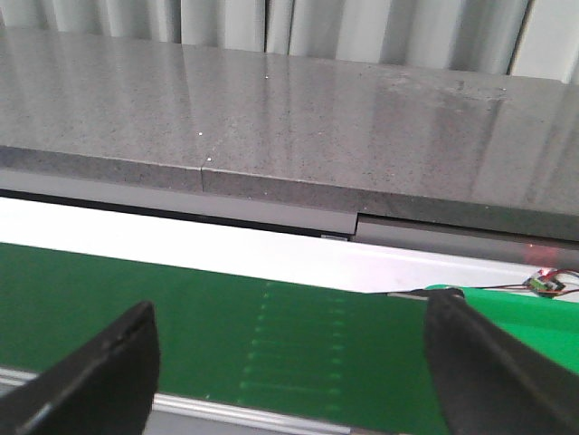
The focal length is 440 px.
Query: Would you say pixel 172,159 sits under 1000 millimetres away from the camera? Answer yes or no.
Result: Yes
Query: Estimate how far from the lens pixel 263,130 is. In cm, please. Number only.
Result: 71.2
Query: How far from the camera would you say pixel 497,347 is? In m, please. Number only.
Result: 0.085
